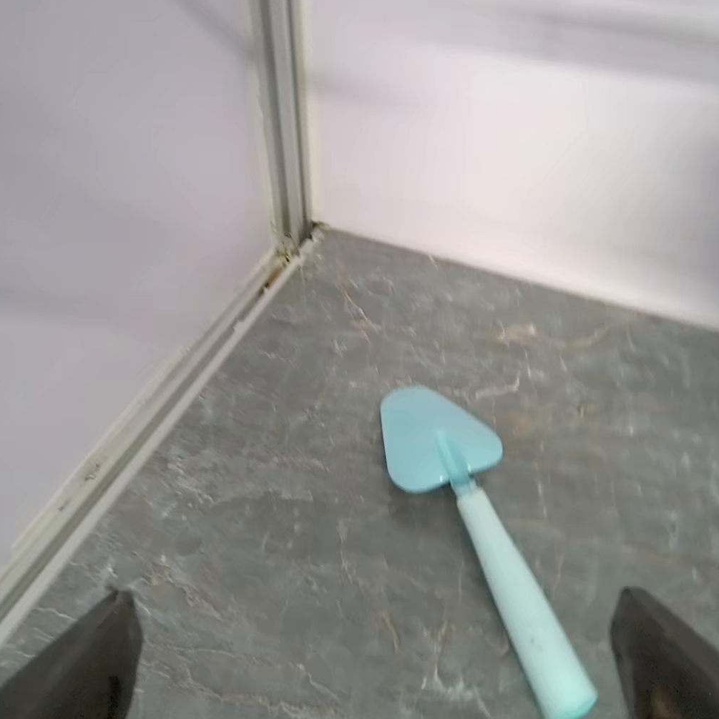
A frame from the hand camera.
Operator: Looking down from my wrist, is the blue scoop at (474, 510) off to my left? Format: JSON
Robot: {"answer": false}
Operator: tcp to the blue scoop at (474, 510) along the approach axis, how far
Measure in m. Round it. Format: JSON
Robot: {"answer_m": 0.14}
